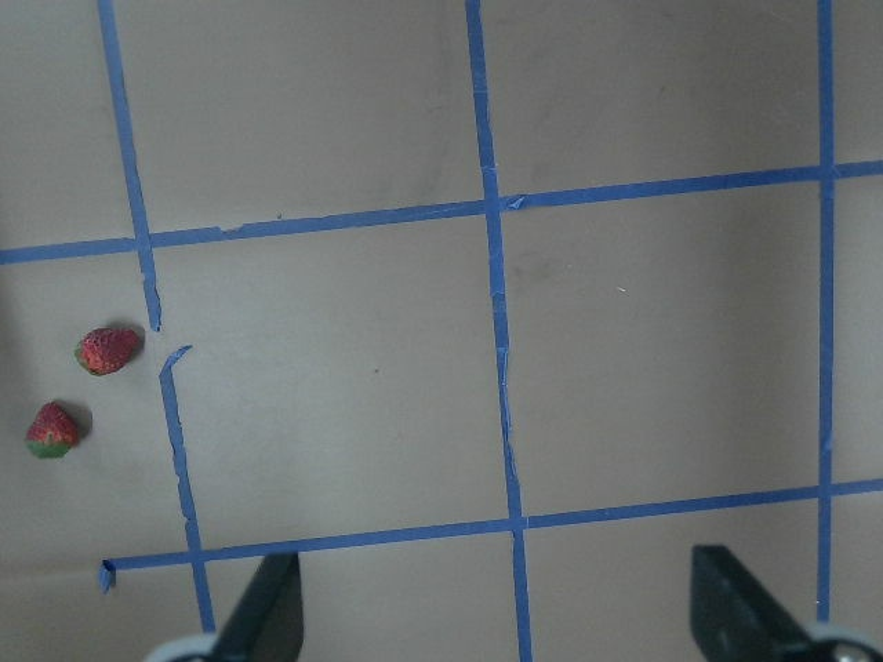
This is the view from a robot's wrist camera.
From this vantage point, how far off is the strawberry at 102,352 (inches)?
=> 17.0 inches
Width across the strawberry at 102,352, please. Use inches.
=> 1.5 inches
